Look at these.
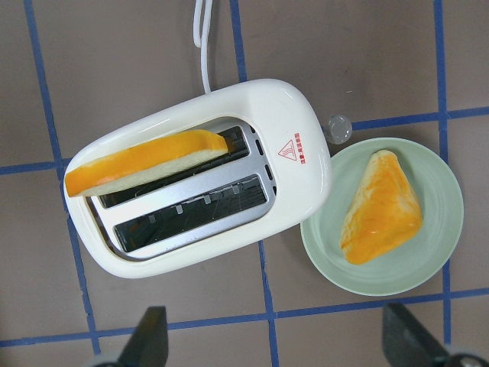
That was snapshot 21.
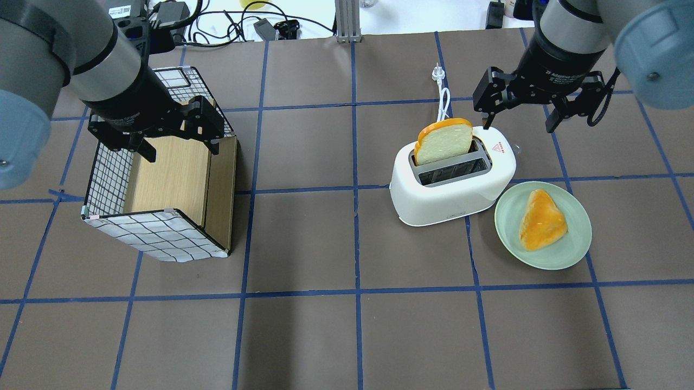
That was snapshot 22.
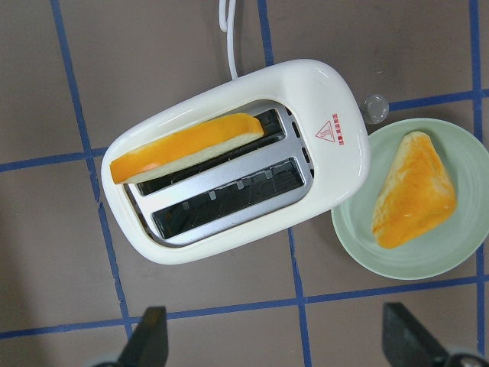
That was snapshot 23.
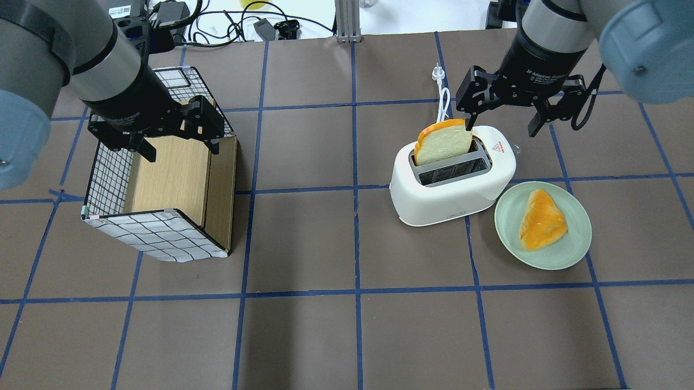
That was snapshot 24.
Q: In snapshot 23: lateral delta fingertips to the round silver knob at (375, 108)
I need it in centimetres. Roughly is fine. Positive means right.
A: 10
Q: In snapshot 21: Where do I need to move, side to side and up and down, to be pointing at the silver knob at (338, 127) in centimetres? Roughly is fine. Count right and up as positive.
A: (7, 9)
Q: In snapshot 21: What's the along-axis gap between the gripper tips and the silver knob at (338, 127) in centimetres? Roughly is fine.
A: 15
